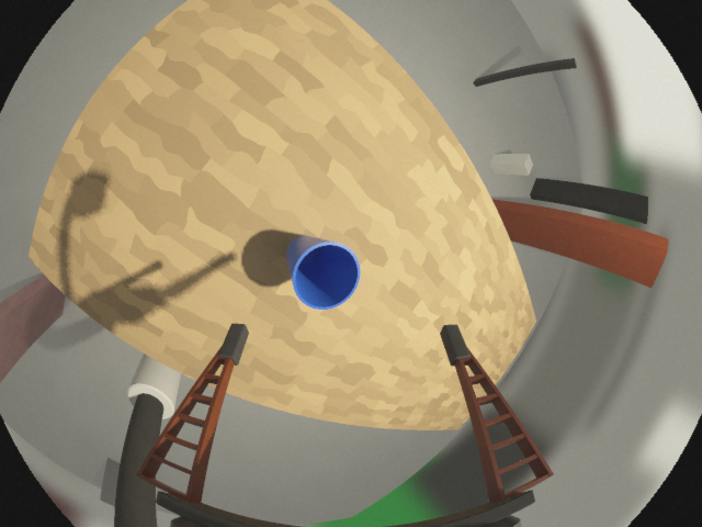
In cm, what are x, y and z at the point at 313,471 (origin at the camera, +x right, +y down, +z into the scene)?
(-41.6, 228.6, 188.1)

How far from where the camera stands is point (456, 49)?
48.21 inches

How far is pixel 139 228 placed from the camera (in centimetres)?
21.2

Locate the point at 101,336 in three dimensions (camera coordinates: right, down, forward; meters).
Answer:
(-1.490, 0.435, 0.799)

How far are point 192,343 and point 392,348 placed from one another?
13.92 inches

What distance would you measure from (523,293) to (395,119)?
70.7cm

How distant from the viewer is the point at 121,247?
0.20 meters

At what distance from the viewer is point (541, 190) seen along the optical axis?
195.1cm

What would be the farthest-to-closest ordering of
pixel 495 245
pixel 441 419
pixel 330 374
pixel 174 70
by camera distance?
pixel 441 419
pixel 495 245
pixel 330 374
pixel 174 70

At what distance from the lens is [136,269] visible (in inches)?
8.68

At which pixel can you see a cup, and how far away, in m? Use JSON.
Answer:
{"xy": [323, 271], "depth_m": 0.302}

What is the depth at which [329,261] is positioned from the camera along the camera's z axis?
0.979 feet

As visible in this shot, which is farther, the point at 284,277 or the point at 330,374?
the point at 330,374

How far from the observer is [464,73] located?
1.31m

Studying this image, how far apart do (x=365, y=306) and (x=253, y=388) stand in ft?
0.78

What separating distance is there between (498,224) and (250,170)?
1.728 ft

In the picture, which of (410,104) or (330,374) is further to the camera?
(330,374)

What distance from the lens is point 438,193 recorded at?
15.07 inches
